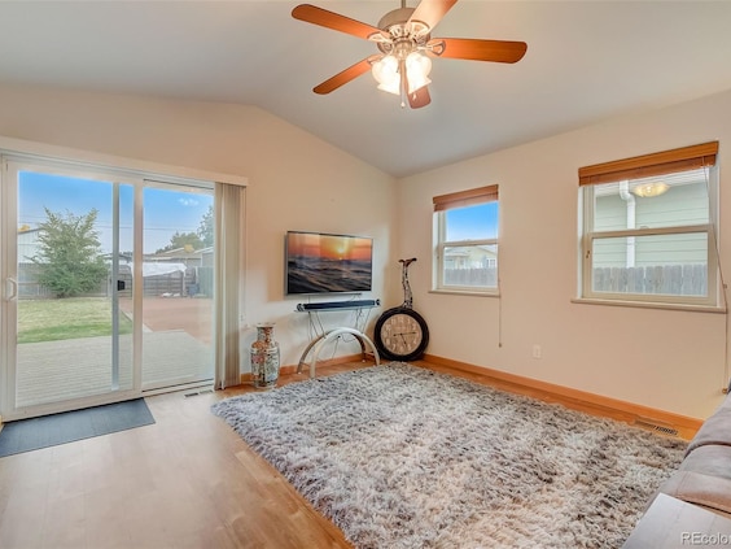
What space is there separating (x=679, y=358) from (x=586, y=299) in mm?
745

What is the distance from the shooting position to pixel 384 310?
4.87 m

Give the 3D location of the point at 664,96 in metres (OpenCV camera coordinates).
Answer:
(2.17, -1.30, 2.67)

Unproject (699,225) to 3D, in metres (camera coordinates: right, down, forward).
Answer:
(2.47, -0.37, 2.73)

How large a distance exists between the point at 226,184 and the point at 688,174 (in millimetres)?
3871

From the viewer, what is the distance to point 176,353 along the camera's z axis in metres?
3.33

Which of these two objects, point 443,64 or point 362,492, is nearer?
point 362,492

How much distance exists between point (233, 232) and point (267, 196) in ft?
1.93

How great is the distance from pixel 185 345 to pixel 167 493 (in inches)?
72.9

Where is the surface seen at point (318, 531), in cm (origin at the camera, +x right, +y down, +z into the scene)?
(-21, 114, 155)

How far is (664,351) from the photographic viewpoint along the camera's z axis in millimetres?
2800

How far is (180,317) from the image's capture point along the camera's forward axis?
333cm

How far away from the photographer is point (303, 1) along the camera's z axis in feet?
7.24

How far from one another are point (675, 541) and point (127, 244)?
143 inches

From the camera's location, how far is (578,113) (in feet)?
9.88

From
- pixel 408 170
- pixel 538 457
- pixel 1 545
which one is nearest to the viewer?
pixel 1 545

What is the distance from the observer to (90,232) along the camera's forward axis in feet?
9.30

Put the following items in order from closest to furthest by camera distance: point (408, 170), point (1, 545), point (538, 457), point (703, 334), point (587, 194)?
point (1, 545)
point (538, 457)
point (703, 334)
point (587, 194)
point (408, 170)

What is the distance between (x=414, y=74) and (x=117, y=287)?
2893 mm

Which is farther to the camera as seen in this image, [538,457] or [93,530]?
[538,457]

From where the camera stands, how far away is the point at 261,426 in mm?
2462

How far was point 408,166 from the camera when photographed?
14.8 feet
